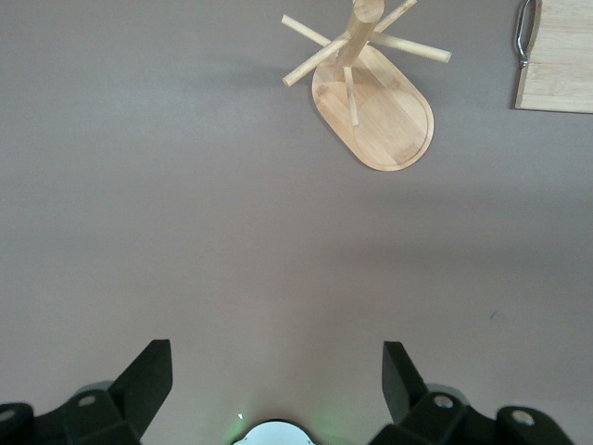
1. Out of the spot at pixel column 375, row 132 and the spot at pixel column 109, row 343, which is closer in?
The spot at pixel column 375, row 132
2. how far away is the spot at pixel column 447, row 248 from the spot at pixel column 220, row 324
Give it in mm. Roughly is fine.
Roughly 430 millimeters
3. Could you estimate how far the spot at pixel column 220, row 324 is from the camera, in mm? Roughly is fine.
Roughly 667 millimeters
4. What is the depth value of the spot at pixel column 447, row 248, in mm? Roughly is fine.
Roughly 625 millimeters
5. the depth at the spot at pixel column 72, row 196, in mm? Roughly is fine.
Roughly 616 millimeters
